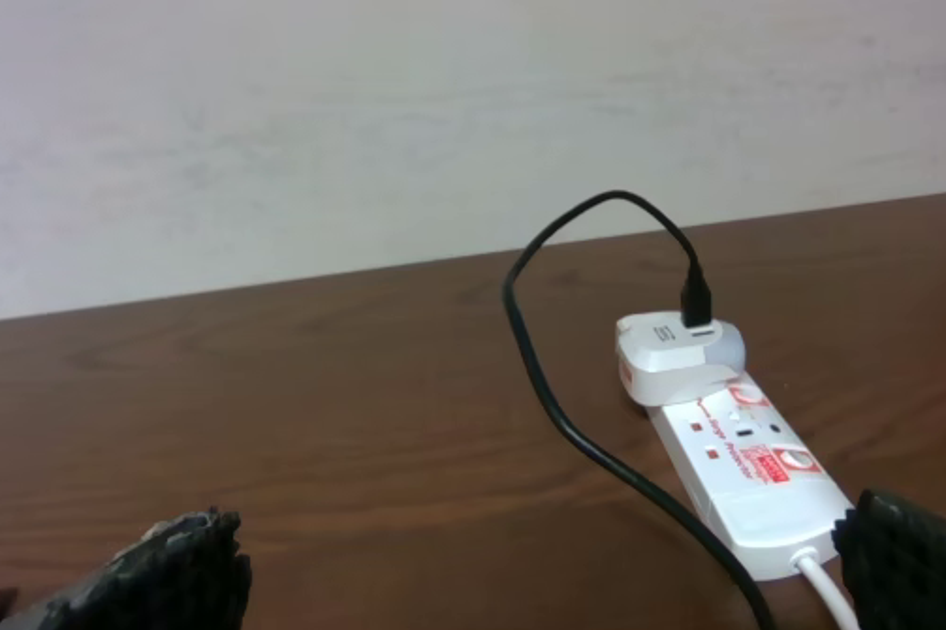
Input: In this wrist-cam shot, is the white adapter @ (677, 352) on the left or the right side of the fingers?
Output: right
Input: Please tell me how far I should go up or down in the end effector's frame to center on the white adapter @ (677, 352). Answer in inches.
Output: down by 3.1 inches
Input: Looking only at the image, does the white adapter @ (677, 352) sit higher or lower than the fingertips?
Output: higher
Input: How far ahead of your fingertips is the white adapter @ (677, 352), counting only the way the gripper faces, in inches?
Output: around 9.2 inches
